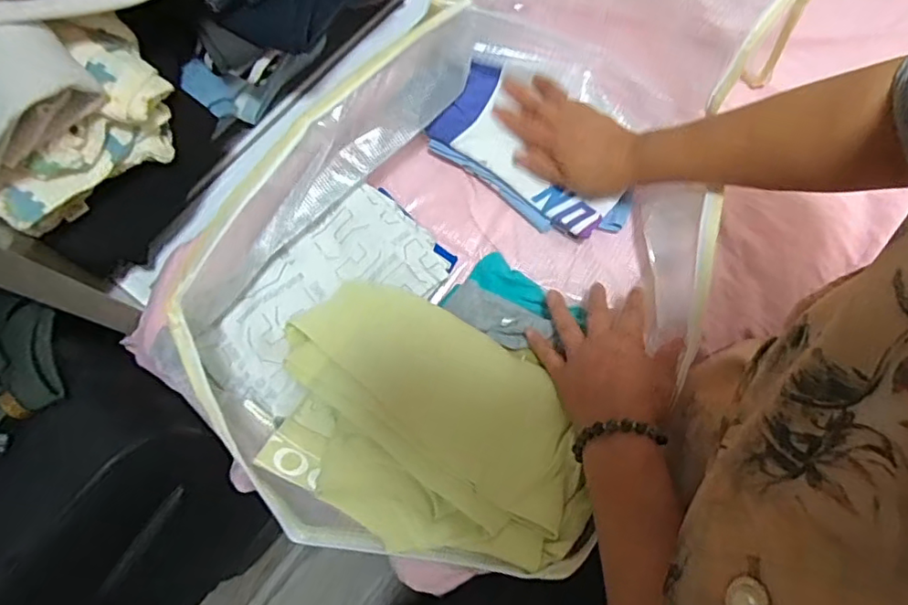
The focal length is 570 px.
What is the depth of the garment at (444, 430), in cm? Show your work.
Edge pixels: (255, 457), (587, 538)
True size ~ 26.0 cm
Size in the image = sqrt((587 - 255)**2 + (538 - 457)**2) = 342 px
Distance from the camera = focal length * true size / size in the image = 570 * 26.0 / 342 = 43.3 cm
